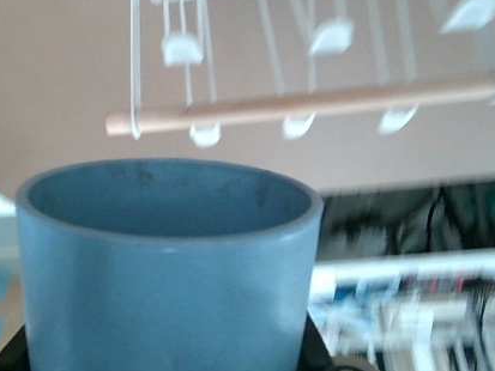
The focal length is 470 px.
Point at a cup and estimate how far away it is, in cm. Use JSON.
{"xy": [168, 292], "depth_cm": 8.9}
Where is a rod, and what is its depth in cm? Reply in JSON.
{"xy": [318, 103], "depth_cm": 27.3}
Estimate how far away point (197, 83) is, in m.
0.559
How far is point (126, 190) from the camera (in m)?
0.150
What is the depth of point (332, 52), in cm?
51.4
